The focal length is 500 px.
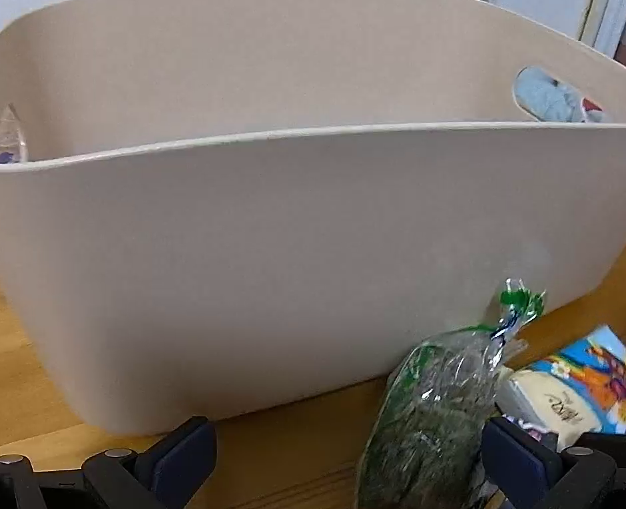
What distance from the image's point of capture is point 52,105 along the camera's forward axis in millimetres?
231

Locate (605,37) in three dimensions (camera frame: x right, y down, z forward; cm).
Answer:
(47.5, -37.9, 67.2)

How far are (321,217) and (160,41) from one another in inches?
7.72

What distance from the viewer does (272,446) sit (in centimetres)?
16.8

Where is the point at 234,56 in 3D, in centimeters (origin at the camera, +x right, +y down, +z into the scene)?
(-4.7, -11.6, 27.3)

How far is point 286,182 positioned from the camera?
0.101 metres

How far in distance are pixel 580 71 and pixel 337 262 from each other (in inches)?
8.66

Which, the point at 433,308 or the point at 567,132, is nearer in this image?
the point at 567,132

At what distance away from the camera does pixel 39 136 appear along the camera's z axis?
0.218 meters

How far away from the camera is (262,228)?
107 mm

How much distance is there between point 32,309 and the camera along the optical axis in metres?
0.109

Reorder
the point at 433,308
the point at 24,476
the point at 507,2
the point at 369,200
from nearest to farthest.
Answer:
the point at 24,476 < the point at 369,200 < the point at 433,308 < the point at 507,2

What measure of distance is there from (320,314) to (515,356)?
118 millimetres

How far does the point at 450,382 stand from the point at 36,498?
0.387ft

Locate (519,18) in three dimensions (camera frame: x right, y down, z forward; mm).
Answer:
(129, -156, 277)

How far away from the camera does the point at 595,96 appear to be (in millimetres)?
239

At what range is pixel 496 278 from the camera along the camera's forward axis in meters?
0.163

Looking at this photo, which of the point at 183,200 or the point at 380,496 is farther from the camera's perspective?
the point at 380,496

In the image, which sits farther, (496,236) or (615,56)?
(615,56)

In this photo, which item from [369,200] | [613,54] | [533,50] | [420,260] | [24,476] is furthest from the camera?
[613,54]

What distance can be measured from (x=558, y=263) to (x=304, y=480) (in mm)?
128

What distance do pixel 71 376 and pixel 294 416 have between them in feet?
0.277

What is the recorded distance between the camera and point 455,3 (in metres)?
0.297
